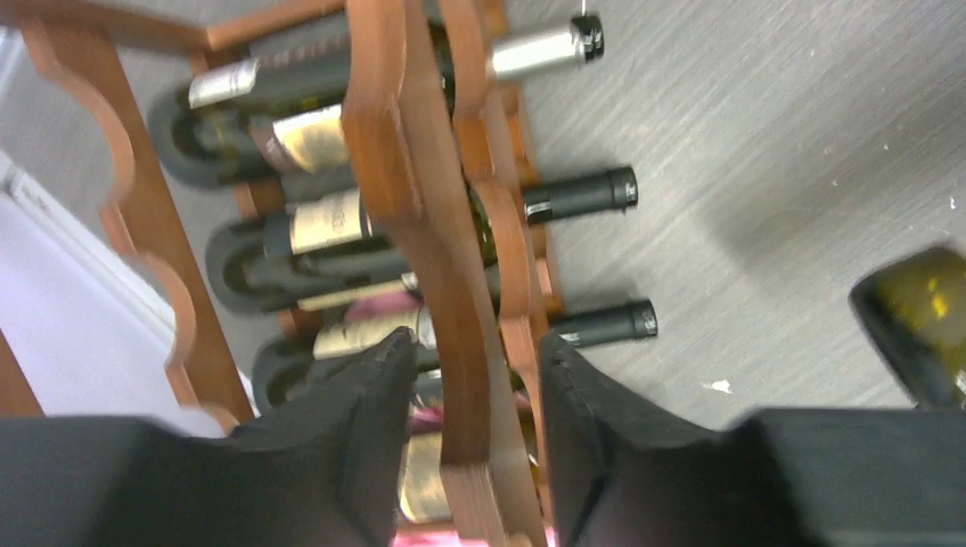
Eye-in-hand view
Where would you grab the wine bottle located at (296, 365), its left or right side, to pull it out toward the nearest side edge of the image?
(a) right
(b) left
b
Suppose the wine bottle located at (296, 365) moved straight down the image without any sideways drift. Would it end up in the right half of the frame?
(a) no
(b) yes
a
